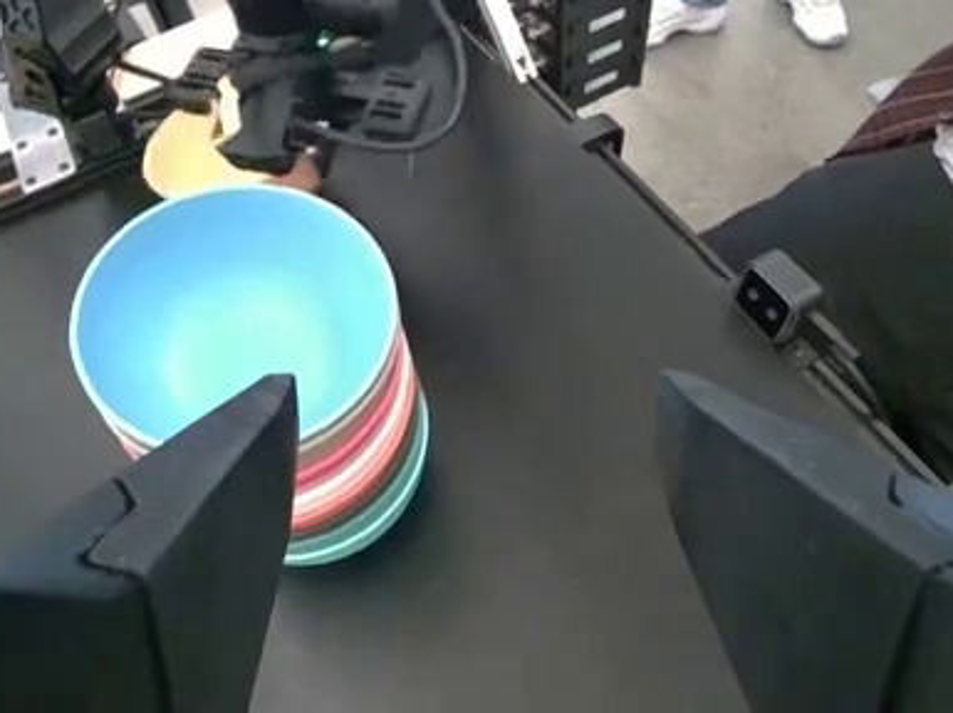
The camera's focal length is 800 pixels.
* **remaining stroke from the fingertips to the blue bowl near <238, 288>:** 30 centimetres.
* **the blue bowl near <238, 288> left-right relation to gripper:** Left.
